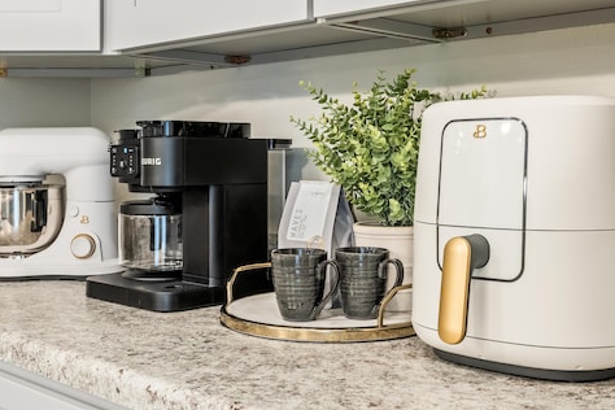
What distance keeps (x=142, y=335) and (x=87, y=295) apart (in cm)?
38

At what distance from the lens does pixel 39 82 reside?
2212 mm

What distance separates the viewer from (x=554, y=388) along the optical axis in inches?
36.3

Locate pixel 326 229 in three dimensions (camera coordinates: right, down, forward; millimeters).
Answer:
(33, 42, 1374)

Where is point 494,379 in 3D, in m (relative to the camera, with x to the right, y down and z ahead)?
(0.23, 0.21, 0.96)

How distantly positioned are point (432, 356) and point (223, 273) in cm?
51

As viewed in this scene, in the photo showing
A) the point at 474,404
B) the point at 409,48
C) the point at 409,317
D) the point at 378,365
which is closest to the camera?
the point at 474,404

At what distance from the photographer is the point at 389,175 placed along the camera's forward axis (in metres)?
1.26

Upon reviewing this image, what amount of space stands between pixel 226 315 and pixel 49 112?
1.22m

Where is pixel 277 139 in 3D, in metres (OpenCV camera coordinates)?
(-0.06, -0.14, 1.64)

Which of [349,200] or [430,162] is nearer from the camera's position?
[430,162]

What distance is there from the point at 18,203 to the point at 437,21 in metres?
1.04

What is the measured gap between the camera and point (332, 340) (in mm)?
1151

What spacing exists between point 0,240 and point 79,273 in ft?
0.69

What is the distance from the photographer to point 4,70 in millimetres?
2042

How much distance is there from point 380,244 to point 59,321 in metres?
0.55

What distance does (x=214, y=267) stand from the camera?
145 centimetres

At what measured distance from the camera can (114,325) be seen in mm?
1289

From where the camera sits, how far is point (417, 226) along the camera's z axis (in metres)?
1.04

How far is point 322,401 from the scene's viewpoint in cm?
88

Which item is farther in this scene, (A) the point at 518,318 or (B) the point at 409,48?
(B) the point at 409,48

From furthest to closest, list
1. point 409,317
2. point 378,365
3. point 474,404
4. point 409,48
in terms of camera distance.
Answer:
point 409,48 > point 409,317 > point 378,365 > point 474,404

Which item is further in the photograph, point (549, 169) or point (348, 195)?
point (348, 195)
